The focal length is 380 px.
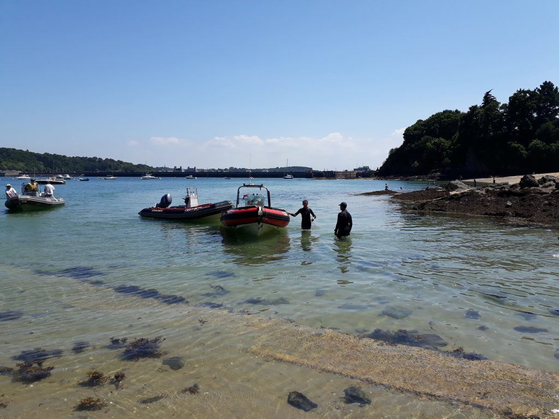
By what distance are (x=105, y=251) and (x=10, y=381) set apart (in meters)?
9.44

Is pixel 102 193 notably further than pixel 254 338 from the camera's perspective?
Yes

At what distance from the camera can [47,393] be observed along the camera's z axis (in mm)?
4426

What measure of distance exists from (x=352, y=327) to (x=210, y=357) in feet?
7.79

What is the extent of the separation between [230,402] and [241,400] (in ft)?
0.40

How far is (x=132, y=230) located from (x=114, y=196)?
1535 inches

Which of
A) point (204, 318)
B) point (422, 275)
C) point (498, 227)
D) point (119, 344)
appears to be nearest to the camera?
point (119, 344)

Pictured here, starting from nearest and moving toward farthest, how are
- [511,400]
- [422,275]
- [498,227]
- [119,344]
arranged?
[511,400]
[119,344]
[422,275]
[498,227]

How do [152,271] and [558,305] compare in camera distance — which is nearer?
[558,305]

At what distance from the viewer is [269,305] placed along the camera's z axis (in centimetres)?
738

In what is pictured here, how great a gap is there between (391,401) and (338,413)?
646 mm

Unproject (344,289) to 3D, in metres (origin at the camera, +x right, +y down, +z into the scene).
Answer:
(1.44, 1.76, 8.33)

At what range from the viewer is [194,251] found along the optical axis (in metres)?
13.5

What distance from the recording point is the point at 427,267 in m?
10.3

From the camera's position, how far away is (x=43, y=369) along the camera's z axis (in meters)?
4.99

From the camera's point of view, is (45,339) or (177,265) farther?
(177,265)

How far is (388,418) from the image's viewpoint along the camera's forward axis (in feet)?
12.8

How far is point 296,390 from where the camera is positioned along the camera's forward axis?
442 cm

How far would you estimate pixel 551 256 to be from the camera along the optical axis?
11164 mm

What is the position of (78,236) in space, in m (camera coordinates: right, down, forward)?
(-9.27, 1.25, 17.48)

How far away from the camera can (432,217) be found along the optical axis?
73.2ft

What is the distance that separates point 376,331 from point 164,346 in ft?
10.8

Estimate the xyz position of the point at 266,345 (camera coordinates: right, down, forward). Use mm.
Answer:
(-190, 2013, 5594)
